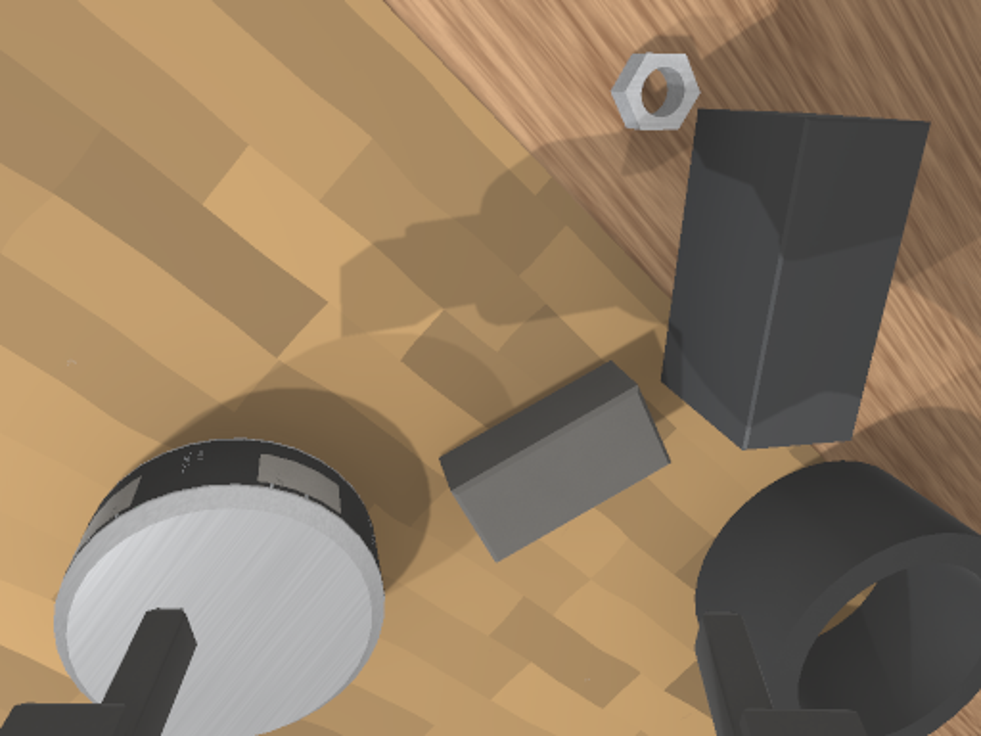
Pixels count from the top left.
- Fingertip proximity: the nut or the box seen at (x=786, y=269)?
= box
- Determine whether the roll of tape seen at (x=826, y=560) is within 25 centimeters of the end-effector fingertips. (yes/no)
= Yes
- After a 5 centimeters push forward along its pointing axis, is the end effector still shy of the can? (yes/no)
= No
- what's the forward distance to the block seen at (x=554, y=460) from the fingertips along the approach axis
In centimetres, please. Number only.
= 7.6
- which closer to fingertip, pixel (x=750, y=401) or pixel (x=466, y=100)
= pixel (x=750, y=401)
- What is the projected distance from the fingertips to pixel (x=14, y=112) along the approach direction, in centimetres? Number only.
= 8.6
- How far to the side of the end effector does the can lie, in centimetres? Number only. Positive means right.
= -5.8
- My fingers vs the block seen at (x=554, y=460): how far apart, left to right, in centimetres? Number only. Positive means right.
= 2.7
